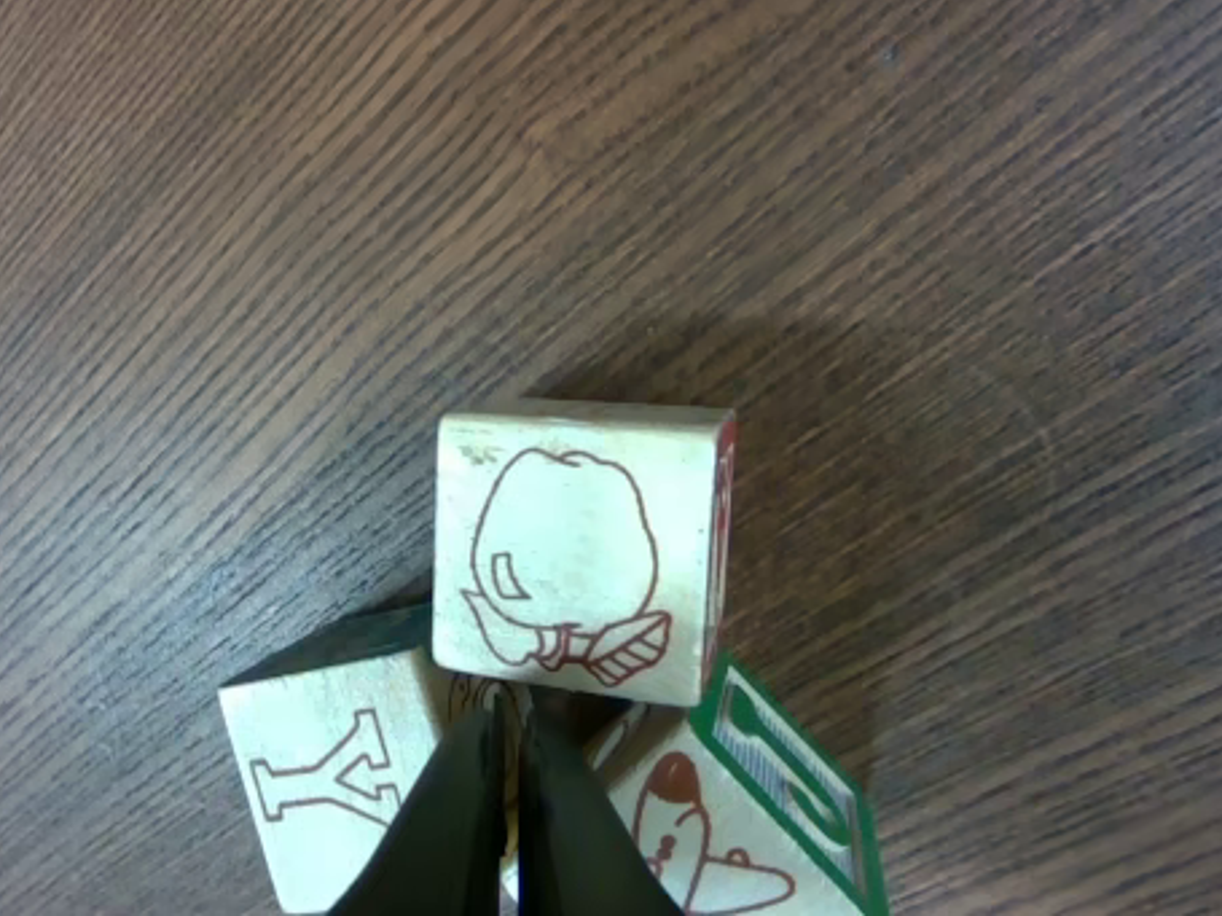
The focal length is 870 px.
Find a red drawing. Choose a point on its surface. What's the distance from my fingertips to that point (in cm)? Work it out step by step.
Where the fingertips would meet: at (508, 750), depth ≈ 9.5 cm
Red drawing: at (562, 549), depth ≈ 9.2 cm
Forward = object depth - fingertip depth = 9.2 - 9.5 = -0.3 cm
Right of the fingertips ≈ 0.6 cm
Down from the fingertips ≈ -2.2 cm
Distance = √(forward² + right² + down²) = √((-0.3)² + 0.6² + (-2.2)²) = 2.3 cm
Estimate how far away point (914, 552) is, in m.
0.109
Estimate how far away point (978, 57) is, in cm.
10.2
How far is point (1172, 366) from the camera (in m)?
0.099
